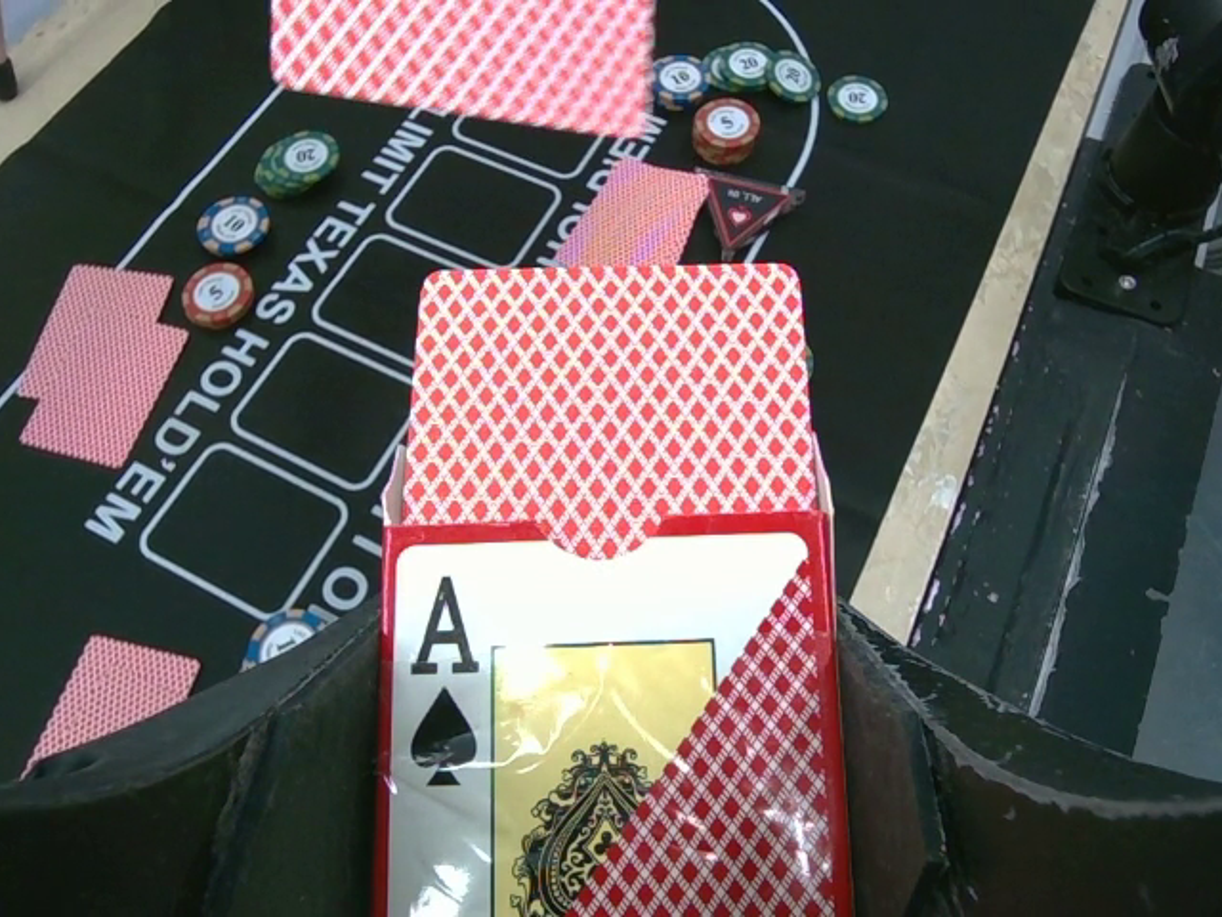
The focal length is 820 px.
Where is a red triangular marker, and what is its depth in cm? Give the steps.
Location: (749, 201)
Edges: (712, 216), (798, 189)
Size in pixels = sqrt((798 - 712)^2 + (216 - 189)^2) = 90 px
Real size: about 5.7 cm
Depth = focal length * real size / size in pixels = 820 * 5.7 / 90 = 51.9 cm
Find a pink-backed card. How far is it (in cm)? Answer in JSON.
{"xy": [130, 679], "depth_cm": 39.9}
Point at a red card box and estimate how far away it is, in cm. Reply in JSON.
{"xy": [613, 434], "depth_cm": 12.3}
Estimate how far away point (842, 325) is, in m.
0.479
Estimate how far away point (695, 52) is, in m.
0.563
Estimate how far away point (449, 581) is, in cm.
11.5
